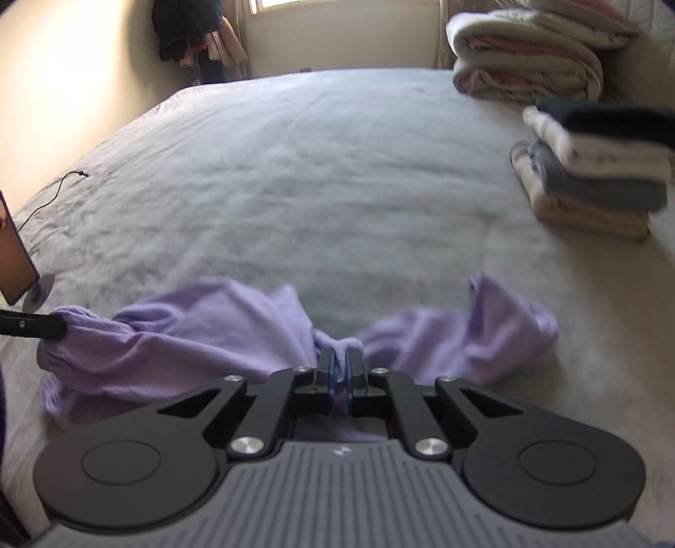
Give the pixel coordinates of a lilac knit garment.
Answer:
(177,337)

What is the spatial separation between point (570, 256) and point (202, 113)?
3.612ft

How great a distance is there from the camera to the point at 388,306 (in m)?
0.256

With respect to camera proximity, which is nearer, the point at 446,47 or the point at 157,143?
the point at 157,143

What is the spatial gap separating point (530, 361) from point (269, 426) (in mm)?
206

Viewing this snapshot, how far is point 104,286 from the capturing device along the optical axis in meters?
0.311

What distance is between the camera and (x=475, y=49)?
66.1cm

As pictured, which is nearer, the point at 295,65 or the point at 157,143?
the point at 157,143

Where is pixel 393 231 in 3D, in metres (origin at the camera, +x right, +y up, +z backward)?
(0.057, 0.052, -0.329)

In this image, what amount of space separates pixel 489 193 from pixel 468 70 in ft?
2.198

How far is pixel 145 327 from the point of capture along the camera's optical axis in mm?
179

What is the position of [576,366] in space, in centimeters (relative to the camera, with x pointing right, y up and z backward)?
(18.7, -6.8, -18.9)

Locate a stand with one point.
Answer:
[39, 294]

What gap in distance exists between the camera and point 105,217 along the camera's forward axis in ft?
1.460

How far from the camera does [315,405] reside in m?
0.088

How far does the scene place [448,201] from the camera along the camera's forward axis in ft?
1.187

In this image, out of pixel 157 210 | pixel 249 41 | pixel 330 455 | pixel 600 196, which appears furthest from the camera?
pixel 249 41

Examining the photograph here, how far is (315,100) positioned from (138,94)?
1.851m

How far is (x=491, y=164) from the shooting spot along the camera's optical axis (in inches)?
16.74

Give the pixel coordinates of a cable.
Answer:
(59,188)

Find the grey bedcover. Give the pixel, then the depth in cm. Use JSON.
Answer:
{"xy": [317, 189], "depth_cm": 40.5}
